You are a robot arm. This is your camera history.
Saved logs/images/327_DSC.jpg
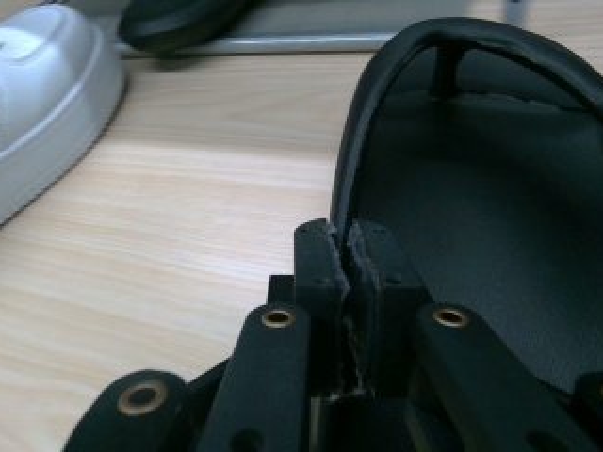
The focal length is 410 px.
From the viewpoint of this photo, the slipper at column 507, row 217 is 164 mm away.
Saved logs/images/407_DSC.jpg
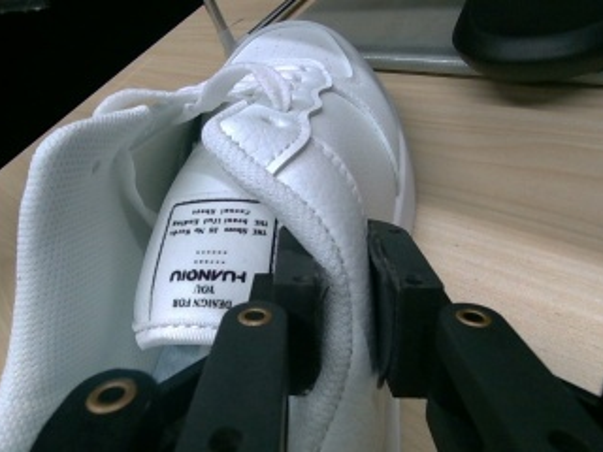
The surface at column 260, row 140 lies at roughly 100 mm from the camera.
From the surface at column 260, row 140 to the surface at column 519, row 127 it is 157 mm.
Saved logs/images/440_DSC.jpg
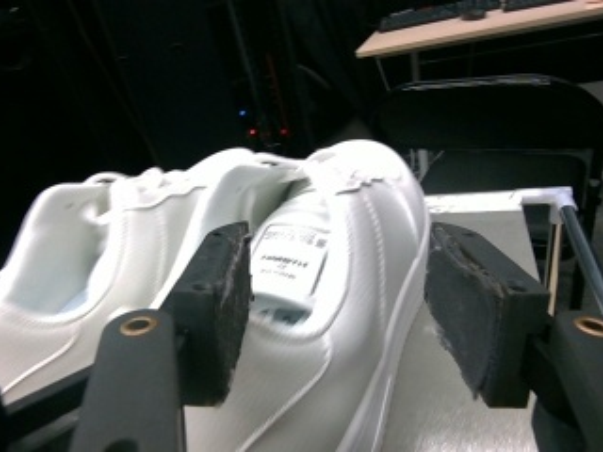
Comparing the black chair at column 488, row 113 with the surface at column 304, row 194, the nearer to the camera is the surface at column 304, row 194.
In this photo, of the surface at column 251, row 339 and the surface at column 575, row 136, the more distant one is the surface at column 575, row 136.
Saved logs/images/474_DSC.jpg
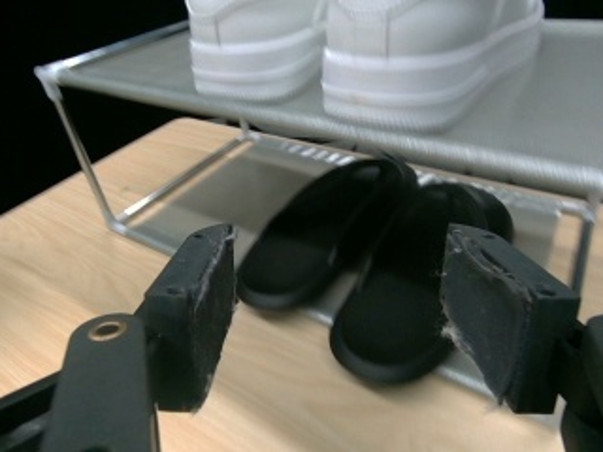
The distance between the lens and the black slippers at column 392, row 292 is 335 mm.
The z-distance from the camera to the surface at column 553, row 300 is 67 mm.
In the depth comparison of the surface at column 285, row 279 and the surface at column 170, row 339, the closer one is the surface at column 170, row 339.
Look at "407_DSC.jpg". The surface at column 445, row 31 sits 268 mm from the camera.
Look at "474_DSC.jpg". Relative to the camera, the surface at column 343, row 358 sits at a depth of 296 mm.
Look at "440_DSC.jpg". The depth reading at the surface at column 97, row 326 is 178 mm.
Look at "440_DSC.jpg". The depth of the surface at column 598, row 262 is 226 mm.
